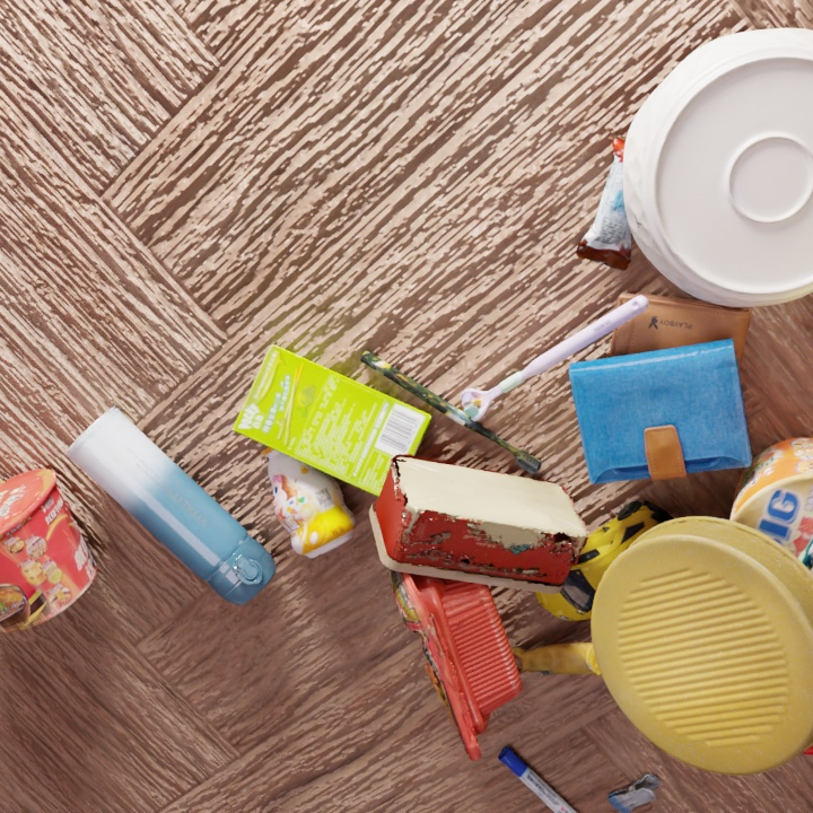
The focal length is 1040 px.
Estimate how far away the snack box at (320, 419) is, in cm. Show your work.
Edge pixels: (252, 381), (413, 454)
Physical size ≈ 15.6 cm
Apparent size = √((413 - 252)² + (454 - 381)²) = 177 px
Depth = focal length · physical size / apparent size = 1040 · 15.6 / 177 = 91.7 cm
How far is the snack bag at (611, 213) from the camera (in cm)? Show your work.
Edge pixels: (623, 138), (586, 258)
Physical size ≈ 9.8 cm
Apparent size = √((623 - 586)² + (258 - 138)²) = 126 px
Depth = focal length · physical size / apparent size = 1040 · 9.8 / 126 = 80.9 cm
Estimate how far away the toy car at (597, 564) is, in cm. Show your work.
Edge pixels: (653, 504), (554, 616)
Physical size ≈ 13.3 cm
Apparent size = √((653 - 554)² + (616 - 504)²) = 149 px
Depth = focal length · physical size / apparent size = 1040 · 13.3 / 149 = 92.8 cm
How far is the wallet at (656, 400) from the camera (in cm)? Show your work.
Edge pixels: (579, 427), (743, 402)
Physical size ≈ 13.3 cm
Apparent size = √((743 - 579)² + (427 - 402)²) = 166 px
Depth = focal length · physical size / apparent size = 1040 · 13.3 / 166 = 83.3 cm
